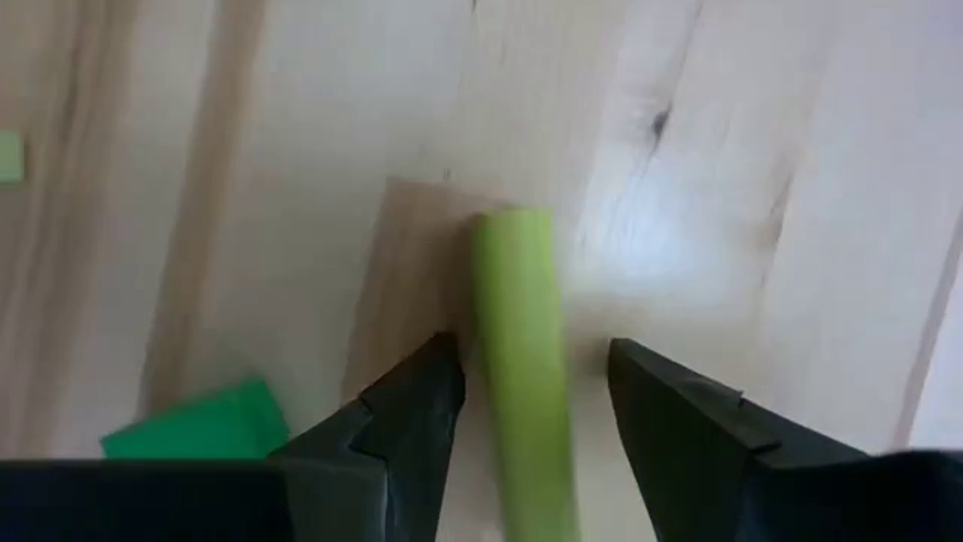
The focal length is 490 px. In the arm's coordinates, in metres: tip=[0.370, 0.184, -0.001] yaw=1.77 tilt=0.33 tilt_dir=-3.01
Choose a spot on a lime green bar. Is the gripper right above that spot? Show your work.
Lime green bar: at (518, 354)
Spot straight below the gripper: (536, 358)
Gap right in the picture ≈ -0.005 m
Gap up in the picture ≈ 0.004 m
Picture right, in the arm's axes = (cos(yaw), sin(yaw)) = (cos(1.77), sin(1.77)) = (-0.198, 0.980)
Picture up, in the arm's axes = (-sin(yaw), cos(yaw)) = (-0.980, -0.198)
Move = gap right · picture right + gap up · picture up = -0.005 · (-0.198, 0.980) + 0.004 · (-0.980, -0.198) = (-0.003, -0.006) m
Target = tip + move = (0.370, 0.184) + (-0.003, -0.006) = (0.367, 0.178) m
Length of the move = √((-0.003)² + (-0.006)²) = 0.007 m
Lined up (within 0.02 m)? 0.007 < 0.02, so yes
